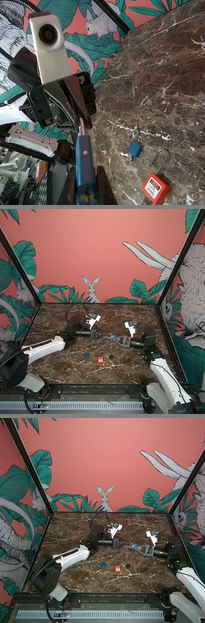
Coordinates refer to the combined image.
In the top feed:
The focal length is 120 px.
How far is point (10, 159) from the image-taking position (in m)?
0.998

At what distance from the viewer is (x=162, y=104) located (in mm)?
377

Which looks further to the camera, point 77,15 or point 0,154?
point 0,154

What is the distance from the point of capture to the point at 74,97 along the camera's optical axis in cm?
13.7

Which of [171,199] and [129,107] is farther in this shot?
[129,107]

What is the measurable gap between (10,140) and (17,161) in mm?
963

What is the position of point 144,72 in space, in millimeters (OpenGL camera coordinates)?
(165, 113, -505)

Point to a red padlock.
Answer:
[155,190]

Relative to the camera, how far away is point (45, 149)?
0.438 meters

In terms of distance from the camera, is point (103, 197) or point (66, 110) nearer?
point (103, 197)

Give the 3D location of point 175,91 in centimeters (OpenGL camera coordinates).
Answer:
(20.2, 2.9, -36.6)

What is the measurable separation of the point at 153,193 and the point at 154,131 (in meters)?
0.144

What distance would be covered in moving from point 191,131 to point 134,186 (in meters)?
0.189

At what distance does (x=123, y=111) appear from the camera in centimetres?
49.4

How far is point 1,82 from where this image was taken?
0.600m

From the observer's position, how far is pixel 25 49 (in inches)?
8.07

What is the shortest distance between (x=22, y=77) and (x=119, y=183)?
37.3 cm

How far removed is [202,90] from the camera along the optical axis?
1.038ft
